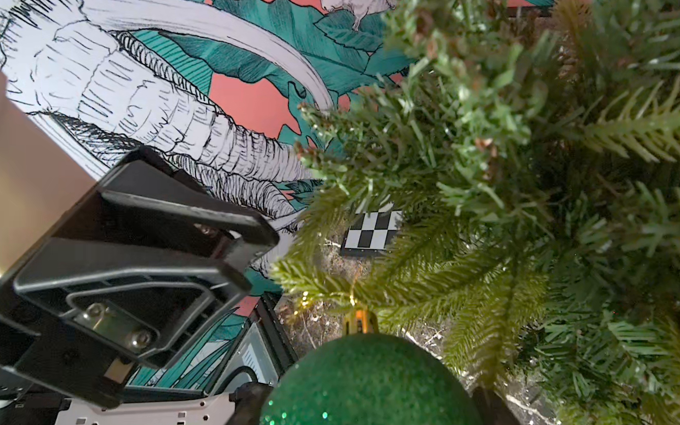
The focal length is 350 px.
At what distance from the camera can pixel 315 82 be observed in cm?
70.0

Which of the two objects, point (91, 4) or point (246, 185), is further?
point (246, 185)

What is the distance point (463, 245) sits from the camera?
15.0cm

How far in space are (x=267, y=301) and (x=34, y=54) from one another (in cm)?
56.0

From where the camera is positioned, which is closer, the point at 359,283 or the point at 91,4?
the point at 359,283

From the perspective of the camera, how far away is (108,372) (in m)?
0.149

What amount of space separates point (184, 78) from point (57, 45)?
157 millimetres

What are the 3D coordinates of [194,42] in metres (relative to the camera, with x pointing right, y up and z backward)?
(-0.233, 0.256, -0.578)

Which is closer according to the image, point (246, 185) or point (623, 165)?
point (623, 165)

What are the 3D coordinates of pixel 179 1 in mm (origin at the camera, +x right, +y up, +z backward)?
(-242, 301, -548)

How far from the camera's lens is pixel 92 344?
0.144m

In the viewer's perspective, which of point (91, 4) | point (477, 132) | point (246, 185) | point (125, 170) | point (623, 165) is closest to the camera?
point (477, 132)

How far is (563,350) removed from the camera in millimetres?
169

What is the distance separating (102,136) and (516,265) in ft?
2.080

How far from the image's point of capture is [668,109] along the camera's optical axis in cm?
9.3

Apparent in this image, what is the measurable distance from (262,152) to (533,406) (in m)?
0.588

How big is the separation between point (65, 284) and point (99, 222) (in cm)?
2.8

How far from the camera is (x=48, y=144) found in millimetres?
148

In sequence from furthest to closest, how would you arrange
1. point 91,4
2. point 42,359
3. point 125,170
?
point 91,4 > point 125,170 > point 42,359

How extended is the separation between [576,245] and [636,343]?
0.068 meters

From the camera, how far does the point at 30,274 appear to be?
0.414 feet

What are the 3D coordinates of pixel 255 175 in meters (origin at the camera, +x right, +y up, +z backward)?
(-0.168, 0.069, -0.714)

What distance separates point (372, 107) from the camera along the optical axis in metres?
0.139
